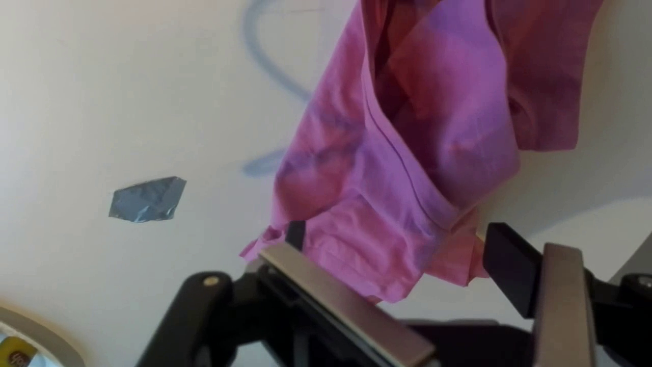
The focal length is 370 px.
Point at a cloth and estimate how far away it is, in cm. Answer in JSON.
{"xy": [347, 168], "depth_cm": 25.0}
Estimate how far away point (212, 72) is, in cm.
23.5
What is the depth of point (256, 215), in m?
0.312
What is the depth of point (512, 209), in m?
0.296
